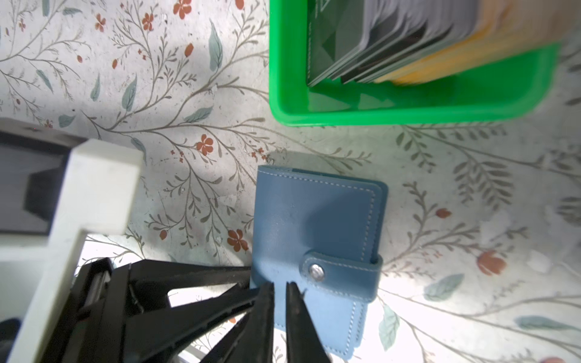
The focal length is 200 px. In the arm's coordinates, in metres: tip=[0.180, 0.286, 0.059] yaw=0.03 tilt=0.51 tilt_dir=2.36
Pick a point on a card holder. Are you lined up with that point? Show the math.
Card holder: pixel (317, 212)
Going straight down, the gripper lands at: (297, 260)
Gap right in the image ≈ 0.012 m
Gap up in the image ≈ 0.029 m
Image right, in the arm's axes = (cos(yaw), sin(yaw)) = (cos(0.03), sin(0.03)) = (1.000, 0.030)
Image up, in the arm's axes = (-sin(yaw), cos(yaw)) = (-0.030, 1.000)
Move = gap right * image right + gap up * image up = 0.012 * (1.000, 0.030) + 0.029 * (-0.030, 1.000) = (0.011, 0.029) m
Goal = tip + move = (0.180, 0.286) + (0.011, 0.029) = (0.191, 0.315) m
Length of the move = sqrt(0.011^2 + 0.029^2) = 0.031 m
Lined up (within 0.02 m)? 0.031 >= 0.02, so no
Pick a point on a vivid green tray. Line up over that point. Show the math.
Vivid green tray: pixel (497, 91)
Going straight down, the gripper lands at: (297, 260)
Gap right in the image ≈ 0.078 m
Gap up in the image ≈ 0.080 m
Image right, in the arm's axes = (cos(yaw), sin(yaw)) = (cos(0.03), sin(0.03)) = (1.000, 0.030)
Image up, in the arm's axes = (-sin(yaw), cos(yaw)) = (-0.030, 1.000)
Move = gap right * image right + gap up * image up = 0.078 * (1.000, 0.030) + 0.080 * (-0.030, 1.000) = (0.076, 0.082) m
Goal = tip + move = (0.180, 0.286) + (0.076, 0.082) = (0.256, 0.368) m
Length of the move = sqrt(0.076^2 + 0.082^2) = 0.112 m
Lined up before the move (within 0.02 m)? 0.112 >= 0.02, so no
